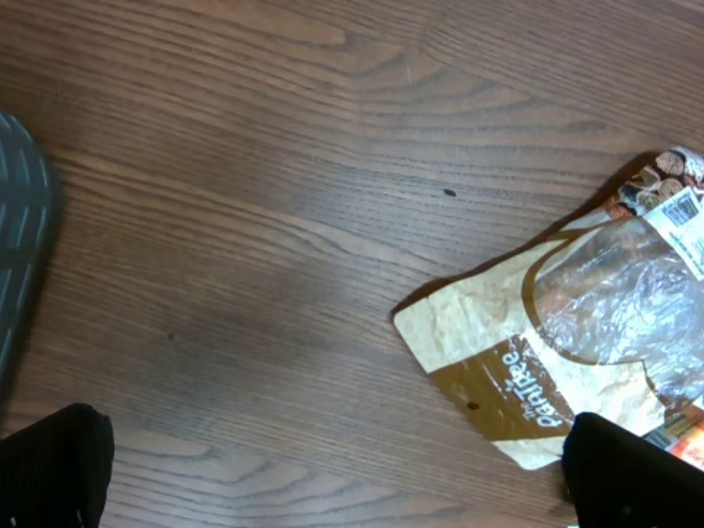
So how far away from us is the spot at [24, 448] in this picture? About 0.072 metres from the camera.
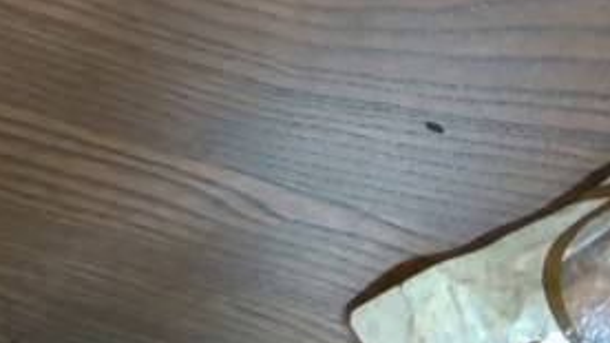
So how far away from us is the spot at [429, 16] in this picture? About 0.328 metres from the camera.
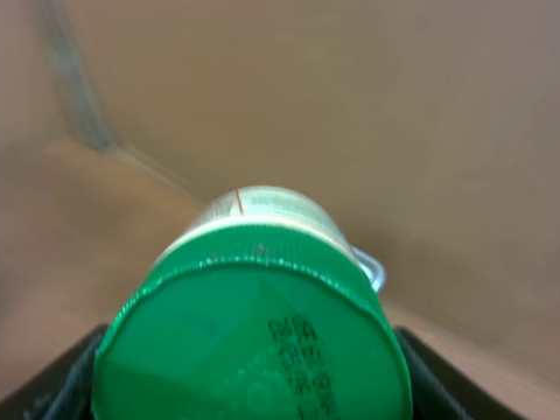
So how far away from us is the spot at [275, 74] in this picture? About 0.428 metres from the camera.
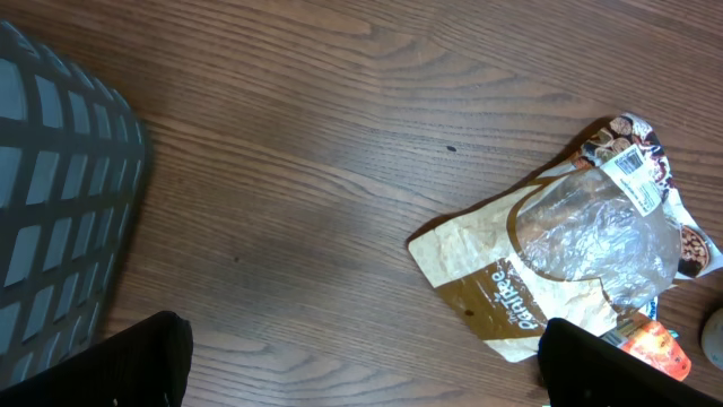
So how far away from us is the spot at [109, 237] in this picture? About 0.258 metres from the camera.
